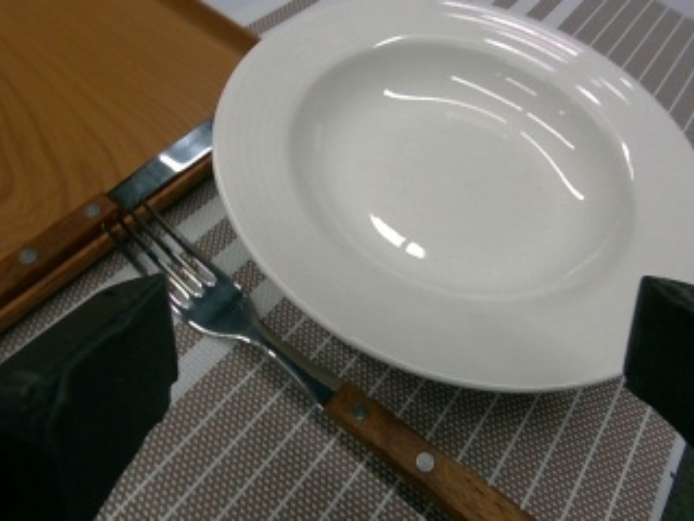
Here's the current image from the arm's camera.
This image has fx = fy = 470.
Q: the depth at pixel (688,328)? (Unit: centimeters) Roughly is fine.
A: 7 cm.
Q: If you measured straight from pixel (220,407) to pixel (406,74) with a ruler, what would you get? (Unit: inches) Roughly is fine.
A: 7 in.
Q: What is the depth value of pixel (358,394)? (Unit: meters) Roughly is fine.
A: 0.16 m.
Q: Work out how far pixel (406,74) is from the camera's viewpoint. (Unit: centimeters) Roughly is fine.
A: 24 cm.
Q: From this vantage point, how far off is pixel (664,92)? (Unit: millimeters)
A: 290 mm.
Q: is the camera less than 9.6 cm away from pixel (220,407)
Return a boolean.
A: False
